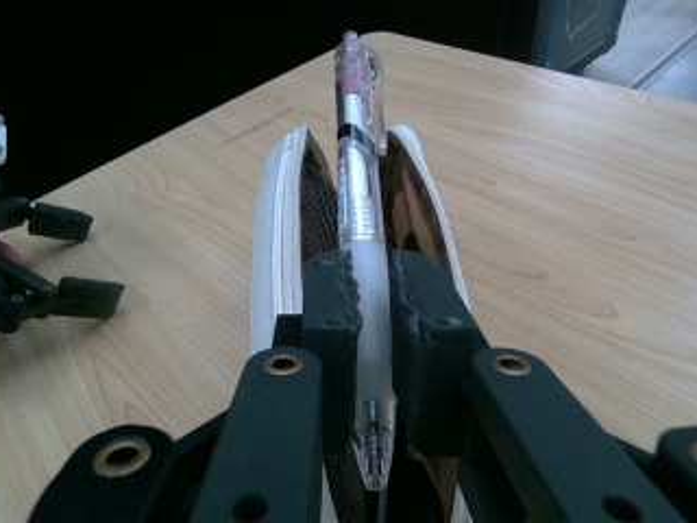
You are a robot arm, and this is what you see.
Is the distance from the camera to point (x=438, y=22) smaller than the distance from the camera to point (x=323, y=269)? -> No
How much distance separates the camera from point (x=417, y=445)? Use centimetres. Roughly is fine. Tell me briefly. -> The range from the camera to point (x=417, y=445) is 8 cm.
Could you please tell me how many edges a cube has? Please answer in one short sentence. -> A cube has twelve edges.
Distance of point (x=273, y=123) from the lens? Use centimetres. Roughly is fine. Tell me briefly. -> The depth of point (x=273, y=123) is 46 cm.
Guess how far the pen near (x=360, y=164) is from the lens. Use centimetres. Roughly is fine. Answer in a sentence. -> Judging by eye, the pen near (x=360, y=164) is 13 cm from the camera.
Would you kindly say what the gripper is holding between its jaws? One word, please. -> Pen
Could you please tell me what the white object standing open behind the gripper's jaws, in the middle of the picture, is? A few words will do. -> An open zippered pouch
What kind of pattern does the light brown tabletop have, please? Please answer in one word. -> Woodgrain
